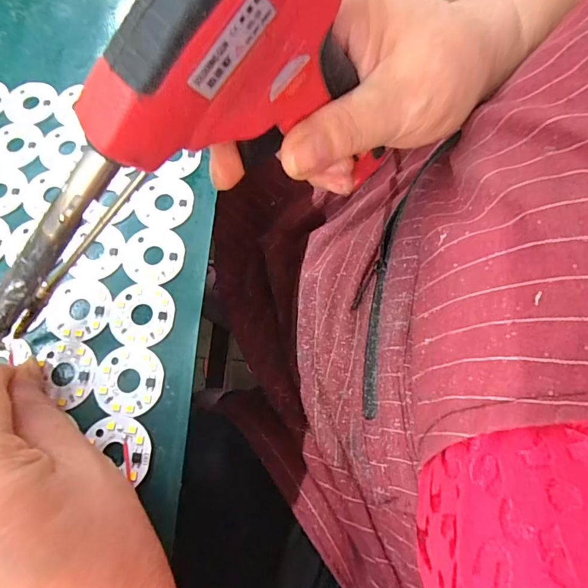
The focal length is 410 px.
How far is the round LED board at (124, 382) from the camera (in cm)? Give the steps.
Edge pixels: (131, 346), (131, 418)
Physical size ≈ 3.2 cm
Size in pixels = 418 - 346 = 72 px
Distance from the camera = focal length × physical size / size in pixels = 410 × 3.2 / 72 = 18.2 cm
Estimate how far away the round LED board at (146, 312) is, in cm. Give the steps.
Edge pixels: (109, 317), (174, 316)
Physical size ≈ 3.1 cm
Size in pixels = √((174 - 109)² + (317 - 316)²) = 65 px
Distance from the camera = focal length × physical size / size in pixels = 410 × 3.1 / 65 = 19.6 cm
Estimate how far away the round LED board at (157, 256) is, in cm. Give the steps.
Edge pixels: (123, 257), (184, 257)
Physical size ≈ 3.1 cm
Size in pixels = 184 - 123 = 61 px
Distance from the camera = focal length × physical size / size in pixels = 410 × 3.1 / 61 = 20.8 cm
